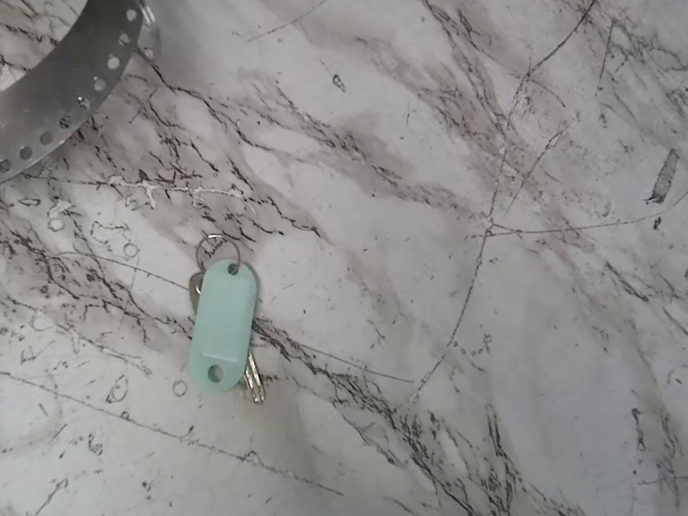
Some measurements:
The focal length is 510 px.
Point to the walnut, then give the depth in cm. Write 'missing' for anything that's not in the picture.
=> missing
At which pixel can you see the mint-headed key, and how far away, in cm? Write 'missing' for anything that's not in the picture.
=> (224, 323), 19 cm
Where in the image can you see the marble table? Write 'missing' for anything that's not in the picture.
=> (587, 236)
